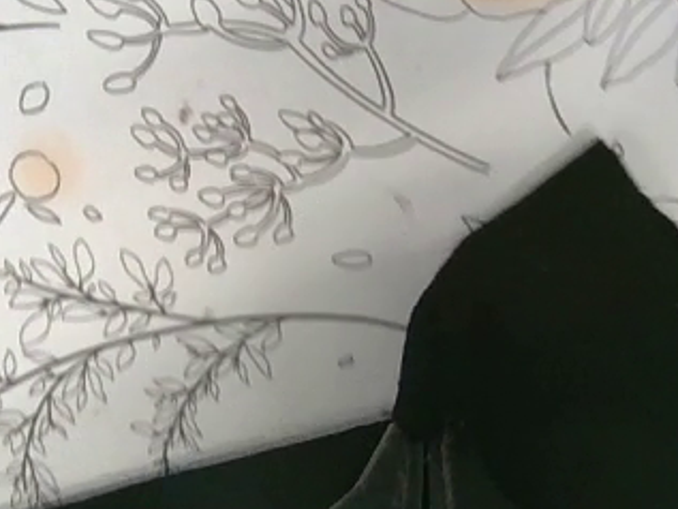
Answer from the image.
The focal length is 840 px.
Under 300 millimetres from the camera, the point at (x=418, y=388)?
Yes
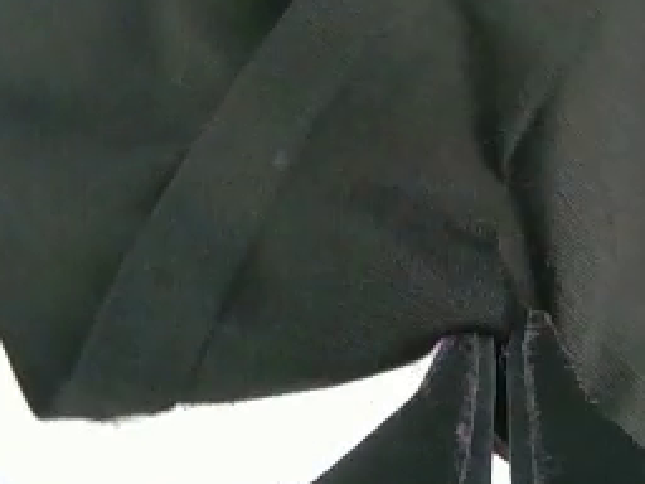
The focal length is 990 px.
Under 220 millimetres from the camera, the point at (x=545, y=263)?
Yes
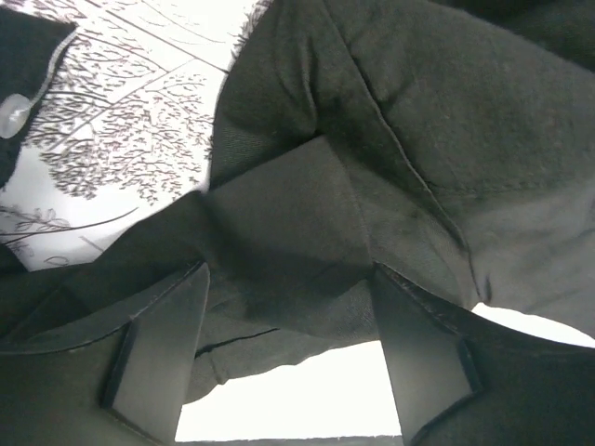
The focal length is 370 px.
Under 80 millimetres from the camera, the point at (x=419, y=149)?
No
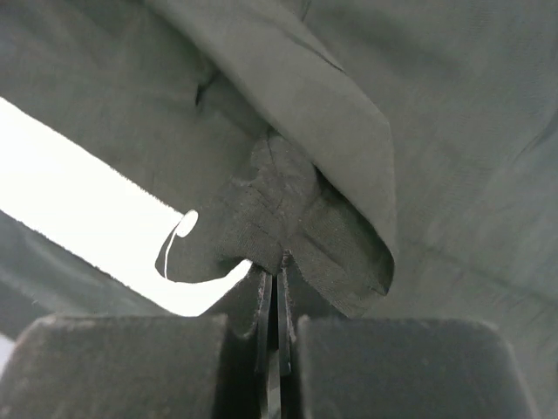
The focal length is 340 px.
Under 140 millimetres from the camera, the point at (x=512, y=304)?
No
